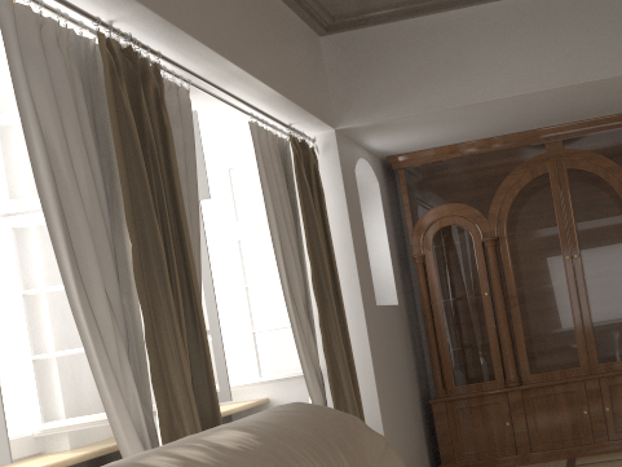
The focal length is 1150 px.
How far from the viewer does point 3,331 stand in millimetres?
4859

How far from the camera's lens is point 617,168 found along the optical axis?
25.6ft

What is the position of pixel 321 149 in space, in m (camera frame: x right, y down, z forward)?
(0.07, -0.49, 6.85)

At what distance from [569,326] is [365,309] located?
6.01ft

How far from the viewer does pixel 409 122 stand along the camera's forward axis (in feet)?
22.8

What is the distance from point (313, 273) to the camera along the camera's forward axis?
6.18 meters

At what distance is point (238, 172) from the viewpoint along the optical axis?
6966mm

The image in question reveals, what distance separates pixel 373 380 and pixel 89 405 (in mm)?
2062

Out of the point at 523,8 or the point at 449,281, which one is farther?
the point at 449,281

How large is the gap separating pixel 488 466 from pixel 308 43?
3.23m

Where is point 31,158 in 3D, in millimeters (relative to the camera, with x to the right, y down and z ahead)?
(-802, -213, 3449)

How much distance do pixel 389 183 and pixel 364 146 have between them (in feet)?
2.92

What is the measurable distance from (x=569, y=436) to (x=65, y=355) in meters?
4.13

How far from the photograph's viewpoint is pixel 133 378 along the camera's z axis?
376 cm

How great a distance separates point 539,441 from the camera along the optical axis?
25.6 feet

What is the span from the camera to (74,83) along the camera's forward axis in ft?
12.6

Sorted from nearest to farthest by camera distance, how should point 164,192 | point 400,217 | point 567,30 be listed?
point 164,192 < point 567,30 < point 400,217

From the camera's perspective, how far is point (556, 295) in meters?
7.87

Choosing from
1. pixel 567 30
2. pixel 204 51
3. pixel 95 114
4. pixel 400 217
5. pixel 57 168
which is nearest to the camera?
pixel 57 168

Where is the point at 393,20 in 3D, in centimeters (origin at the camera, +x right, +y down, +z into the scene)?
(49, -124, 674)

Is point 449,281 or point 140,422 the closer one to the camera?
point 140,422

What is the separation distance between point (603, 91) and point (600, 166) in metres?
1.10

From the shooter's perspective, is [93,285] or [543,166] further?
[543,166]
